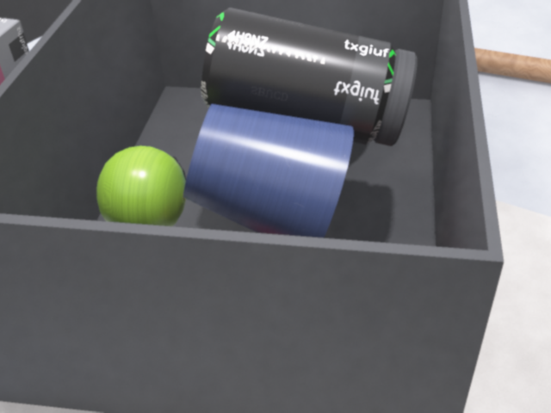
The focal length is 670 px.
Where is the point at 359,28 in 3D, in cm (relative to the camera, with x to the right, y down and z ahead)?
(8.3, -17.5, 65.7)

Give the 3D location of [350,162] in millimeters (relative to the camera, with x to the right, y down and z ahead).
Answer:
(71, -42, 625)

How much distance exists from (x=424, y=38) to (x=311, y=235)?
328 mm

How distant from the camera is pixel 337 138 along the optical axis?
412 mm

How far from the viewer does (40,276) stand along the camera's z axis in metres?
0.355

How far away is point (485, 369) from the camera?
1.488 ft

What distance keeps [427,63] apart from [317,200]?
331 mm

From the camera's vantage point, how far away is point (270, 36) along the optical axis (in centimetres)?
44.3

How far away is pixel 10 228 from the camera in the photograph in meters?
0.333

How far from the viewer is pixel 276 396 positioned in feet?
1.307

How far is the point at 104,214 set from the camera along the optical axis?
0.443m

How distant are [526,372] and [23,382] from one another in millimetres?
332

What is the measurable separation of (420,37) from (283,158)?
317 millimetres

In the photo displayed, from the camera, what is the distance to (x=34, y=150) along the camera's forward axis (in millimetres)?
465

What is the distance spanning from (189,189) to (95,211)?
0.609 ft

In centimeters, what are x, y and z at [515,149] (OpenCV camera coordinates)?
(23.0, -5.5, 63.5)

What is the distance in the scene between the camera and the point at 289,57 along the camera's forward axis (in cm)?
43.9
